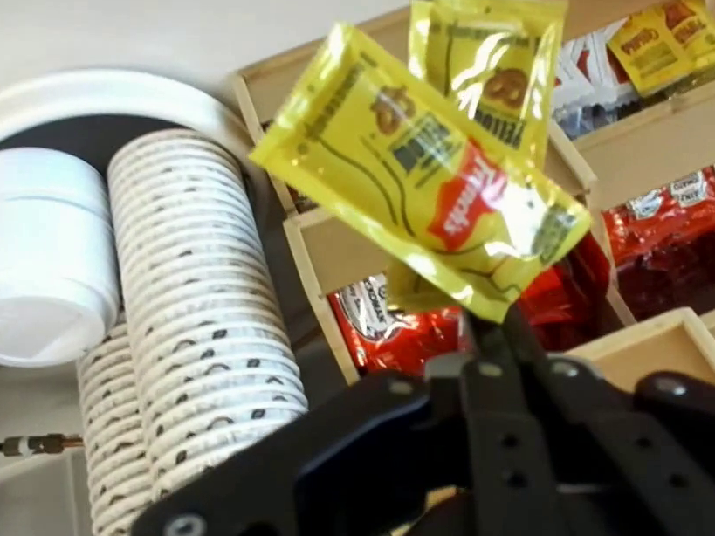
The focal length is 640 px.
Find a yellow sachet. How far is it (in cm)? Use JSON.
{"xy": [369, 143], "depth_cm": 12.4}
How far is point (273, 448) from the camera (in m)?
0.102
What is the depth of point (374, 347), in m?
0.368
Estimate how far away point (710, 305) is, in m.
0.439
